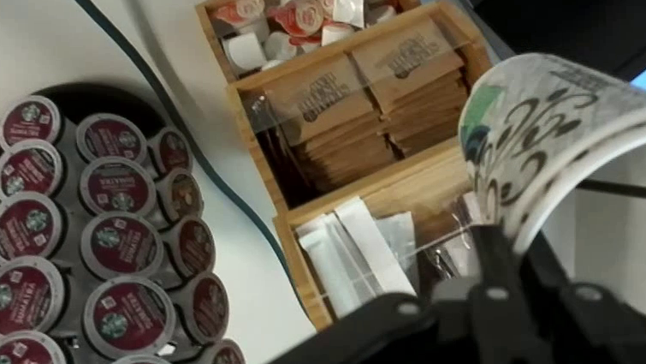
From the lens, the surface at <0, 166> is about 45.6 cm away.
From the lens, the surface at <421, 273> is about 38.3 cm away.
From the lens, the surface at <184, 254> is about 45.0 cm away.
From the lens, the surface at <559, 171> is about 14.8 cm away.
